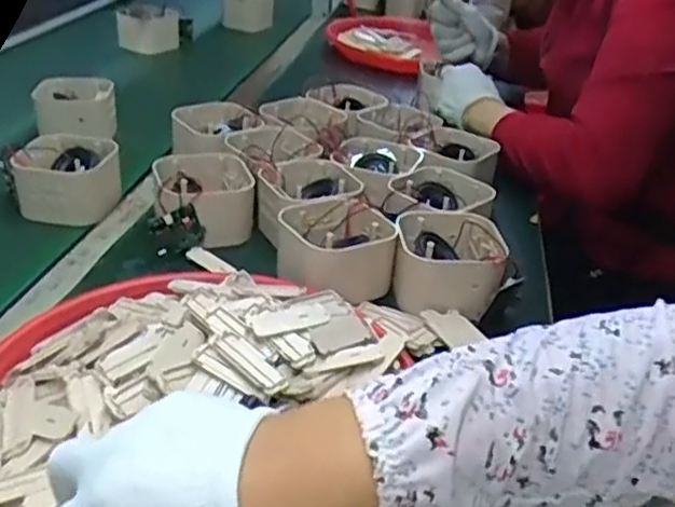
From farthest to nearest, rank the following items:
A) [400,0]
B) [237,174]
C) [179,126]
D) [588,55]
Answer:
[400,0], [588,55], [179,126], [237,174]

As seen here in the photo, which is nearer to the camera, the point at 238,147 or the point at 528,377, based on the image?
the point at 528,377

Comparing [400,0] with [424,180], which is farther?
[400,0]

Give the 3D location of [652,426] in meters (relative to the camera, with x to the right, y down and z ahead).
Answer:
(0.140, 0.077, 0.319)

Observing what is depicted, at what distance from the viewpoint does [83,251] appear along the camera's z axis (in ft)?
2.13

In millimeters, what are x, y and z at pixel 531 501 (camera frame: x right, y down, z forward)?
(91, 116, 338)

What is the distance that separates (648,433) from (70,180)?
0.57 m

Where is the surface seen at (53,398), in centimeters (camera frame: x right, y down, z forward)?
(-17.2, 8.8, 43.6)

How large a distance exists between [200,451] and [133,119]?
3.610 feet

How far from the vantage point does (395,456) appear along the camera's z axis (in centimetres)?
30.2

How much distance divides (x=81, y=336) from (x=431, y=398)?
28.5 centimetres

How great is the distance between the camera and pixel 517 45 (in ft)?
3.85

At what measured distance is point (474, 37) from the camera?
3.354 feet

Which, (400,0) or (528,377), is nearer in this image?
(528,377)

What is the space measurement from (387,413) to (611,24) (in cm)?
67.1

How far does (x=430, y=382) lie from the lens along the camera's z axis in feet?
1.08

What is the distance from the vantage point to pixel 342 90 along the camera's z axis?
927 mm

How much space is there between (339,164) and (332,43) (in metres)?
0.63

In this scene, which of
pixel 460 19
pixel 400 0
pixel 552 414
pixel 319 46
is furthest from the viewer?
pixel 400 0

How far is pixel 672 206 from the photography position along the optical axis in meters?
0.91

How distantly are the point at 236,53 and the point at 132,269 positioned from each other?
0.85 meters

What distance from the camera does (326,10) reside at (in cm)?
147.1

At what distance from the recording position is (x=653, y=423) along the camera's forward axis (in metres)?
0.32
